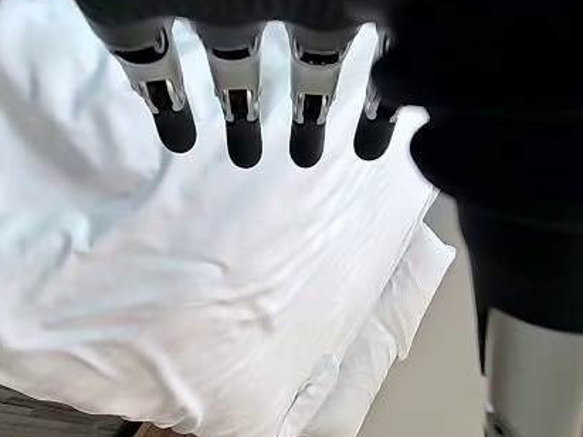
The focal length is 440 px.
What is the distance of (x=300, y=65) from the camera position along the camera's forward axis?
14.4 centimetres

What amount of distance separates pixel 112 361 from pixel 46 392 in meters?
0.060

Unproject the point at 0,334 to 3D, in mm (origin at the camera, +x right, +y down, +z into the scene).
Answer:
(-209, 84, 323)

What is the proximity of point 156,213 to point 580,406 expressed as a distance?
0.310 m

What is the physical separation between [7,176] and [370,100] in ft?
0.954

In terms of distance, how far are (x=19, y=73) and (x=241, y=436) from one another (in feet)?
2.400

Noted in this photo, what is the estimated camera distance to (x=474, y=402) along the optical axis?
163.8cm

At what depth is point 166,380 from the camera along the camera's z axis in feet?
1.279

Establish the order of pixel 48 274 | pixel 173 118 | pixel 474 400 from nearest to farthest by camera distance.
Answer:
pixel 173 118 → pixel 48 274 → pixel 474 400

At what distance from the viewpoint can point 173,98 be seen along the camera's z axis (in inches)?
5.97

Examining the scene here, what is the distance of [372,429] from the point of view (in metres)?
1.638

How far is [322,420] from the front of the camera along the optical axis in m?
1.516

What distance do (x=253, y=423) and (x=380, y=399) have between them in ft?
3.406

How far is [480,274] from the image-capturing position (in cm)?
8.7

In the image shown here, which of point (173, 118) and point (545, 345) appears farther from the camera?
point (173, 118)

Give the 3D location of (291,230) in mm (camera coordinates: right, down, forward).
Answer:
(0, 13, 440)

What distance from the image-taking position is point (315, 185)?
473mm

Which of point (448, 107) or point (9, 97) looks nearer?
point (448, 107)

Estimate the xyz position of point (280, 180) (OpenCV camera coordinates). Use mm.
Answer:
(-11, -35, 426)

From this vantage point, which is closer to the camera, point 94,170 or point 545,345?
point 545,345

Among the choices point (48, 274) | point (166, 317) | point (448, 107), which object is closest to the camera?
point (448, 107)

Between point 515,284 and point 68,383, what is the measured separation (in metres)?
0.378

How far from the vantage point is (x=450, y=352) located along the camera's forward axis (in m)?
1.731
